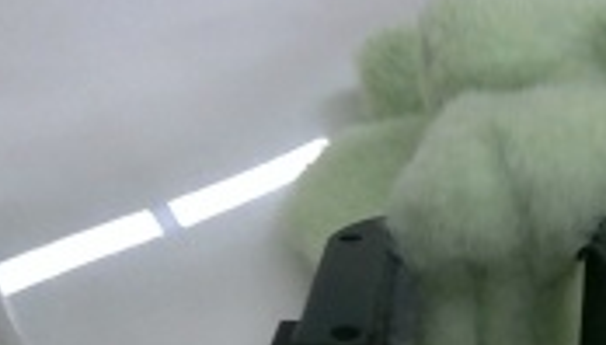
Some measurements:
When you look at this picture and think about how far things are from the camera, which would you say is nearer, the sock near (569, 207) or the point at (287, 158)?
Answer:
The sock near (569, 207).
How far apart are the point at (287, 158) and the sock near (569, 207) in real space, point to point?
Answer:
Approx. 2.9 in.
What's the camera's distance to the point at (60, 162)?
Answer:
Approx. 6.3 in.
How far into the scene is the point at (182, 47), counting from the camera?
Answer:
Approx. 6.8 in.
